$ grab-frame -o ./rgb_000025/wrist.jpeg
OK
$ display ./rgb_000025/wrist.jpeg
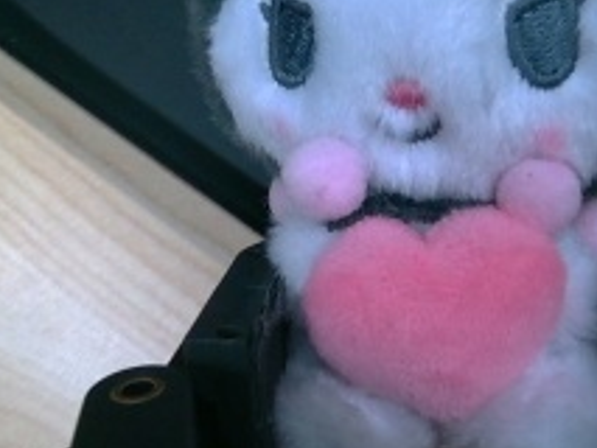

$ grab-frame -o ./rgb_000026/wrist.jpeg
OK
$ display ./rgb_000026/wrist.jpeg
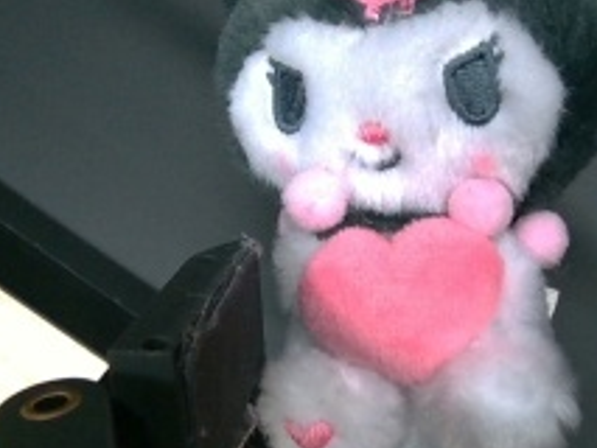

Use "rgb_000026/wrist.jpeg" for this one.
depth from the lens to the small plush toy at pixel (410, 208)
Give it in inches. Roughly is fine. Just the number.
4
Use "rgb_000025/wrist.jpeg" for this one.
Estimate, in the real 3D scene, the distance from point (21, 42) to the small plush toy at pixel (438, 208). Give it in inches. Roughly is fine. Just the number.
6
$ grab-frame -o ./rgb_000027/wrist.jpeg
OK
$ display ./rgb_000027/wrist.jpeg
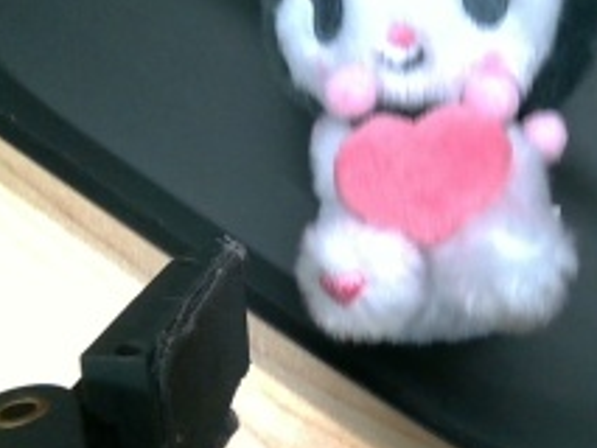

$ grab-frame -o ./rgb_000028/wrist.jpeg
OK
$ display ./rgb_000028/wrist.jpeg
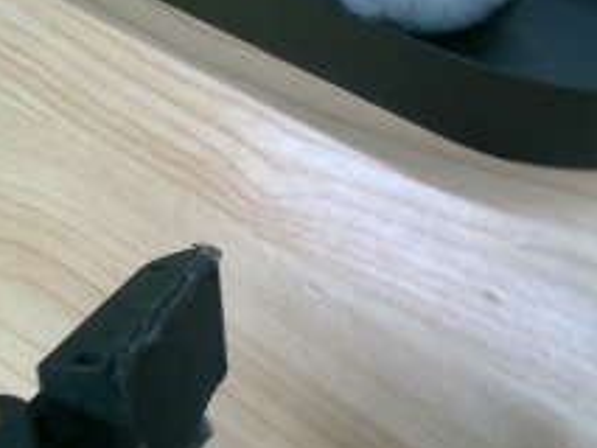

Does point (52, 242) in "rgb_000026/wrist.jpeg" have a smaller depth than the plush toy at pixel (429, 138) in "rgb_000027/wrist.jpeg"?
no
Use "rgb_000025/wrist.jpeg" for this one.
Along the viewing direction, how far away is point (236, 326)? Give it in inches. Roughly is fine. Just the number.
3
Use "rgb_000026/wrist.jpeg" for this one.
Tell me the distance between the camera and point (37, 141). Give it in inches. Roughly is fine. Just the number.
6
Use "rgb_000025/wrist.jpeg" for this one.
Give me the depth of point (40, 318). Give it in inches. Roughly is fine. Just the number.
7
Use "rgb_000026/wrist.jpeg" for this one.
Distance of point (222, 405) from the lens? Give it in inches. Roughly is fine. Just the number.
3
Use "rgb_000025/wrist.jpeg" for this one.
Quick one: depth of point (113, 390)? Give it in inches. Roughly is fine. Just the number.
3
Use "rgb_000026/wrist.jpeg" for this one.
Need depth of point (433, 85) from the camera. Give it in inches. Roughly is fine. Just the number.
4
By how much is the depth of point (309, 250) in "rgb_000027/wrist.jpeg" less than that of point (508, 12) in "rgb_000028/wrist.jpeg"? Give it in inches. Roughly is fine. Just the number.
2
